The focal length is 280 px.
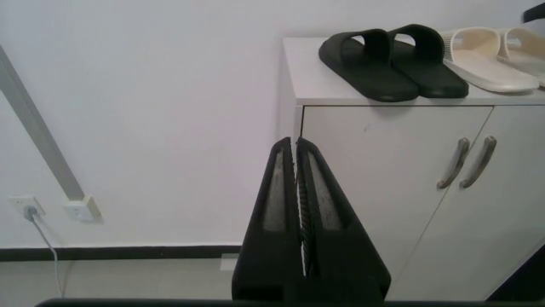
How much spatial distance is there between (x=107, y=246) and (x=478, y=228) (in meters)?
1.130

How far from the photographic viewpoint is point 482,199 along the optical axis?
1.684 feet

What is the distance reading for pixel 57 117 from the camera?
703 mm

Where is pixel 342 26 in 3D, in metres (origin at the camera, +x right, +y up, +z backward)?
(0.166, 0.295, -0.619)

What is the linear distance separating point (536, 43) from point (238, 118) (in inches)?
23.79

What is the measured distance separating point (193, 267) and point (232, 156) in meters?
0.512

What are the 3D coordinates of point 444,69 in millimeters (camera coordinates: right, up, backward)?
(269, 134, -417)

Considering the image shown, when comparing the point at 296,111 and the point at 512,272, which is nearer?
the point at 296,111

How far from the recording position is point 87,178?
822 millimetres

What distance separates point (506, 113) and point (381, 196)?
22.1 centimetres

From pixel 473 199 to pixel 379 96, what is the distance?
12.95 inches

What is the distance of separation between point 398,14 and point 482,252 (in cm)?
57.6

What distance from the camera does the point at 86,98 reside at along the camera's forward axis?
0.678 metres

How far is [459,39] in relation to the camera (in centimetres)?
46.2

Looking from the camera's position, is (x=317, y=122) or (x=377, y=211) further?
(x=377, y=211)

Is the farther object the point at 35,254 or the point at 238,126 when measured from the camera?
the point at 35,254

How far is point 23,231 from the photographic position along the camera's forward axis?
3.108ft

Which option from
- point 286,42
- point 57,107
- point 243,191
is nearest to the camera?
point 286,42

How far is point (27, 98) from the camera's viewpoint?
2.195ft

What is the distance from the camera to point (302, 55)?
0.507 metres

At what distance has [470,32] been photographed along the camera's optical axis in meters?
0.455

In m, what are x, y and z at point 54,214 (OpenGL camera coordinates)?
(-0.702, -0.188, -0.904)

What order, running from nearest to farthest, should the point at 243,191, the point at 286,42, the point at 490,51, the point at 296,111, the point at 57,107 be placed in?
the point at 296,111 → the point at 490,51 → the point at 286,42 → the point at 57,107 → the point at 243,191
